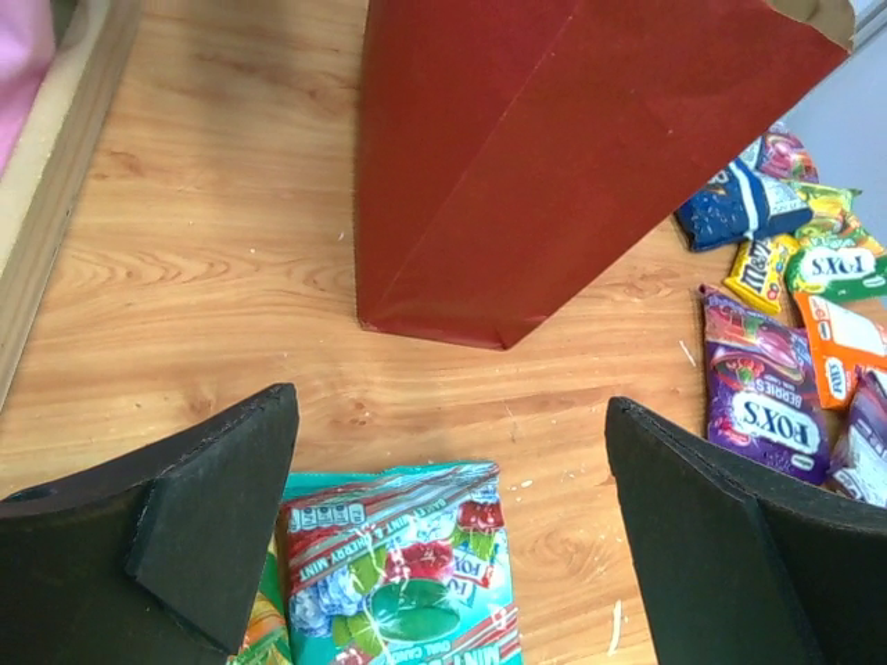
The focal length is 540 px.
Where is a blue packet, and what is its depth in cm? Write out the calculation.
Pixel: (398, 568)
Edges: (288, 577), (509, 561)
Span in pixels = sqrt((509 - 288)^2 + (577 - 561)^2) = 222 px
Actual span ≈ 12.8 cm
Distance = focal length * actual span / span in pixels = 540 * 12.8 / 222 = 31.1 cm
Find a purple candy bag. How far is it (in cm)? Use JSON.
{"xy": [765, 416], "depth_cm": 45.9}
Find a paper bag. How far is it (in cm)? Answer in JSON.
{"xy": [537, 130], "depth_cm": 22.5}
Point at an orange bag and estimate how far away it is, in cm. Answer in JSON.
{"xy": [848, 342], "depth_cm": 56.3}
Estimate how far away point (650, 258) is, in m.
0.528
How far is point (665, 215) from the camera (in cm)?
28.7
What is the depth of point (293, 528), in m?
0.281
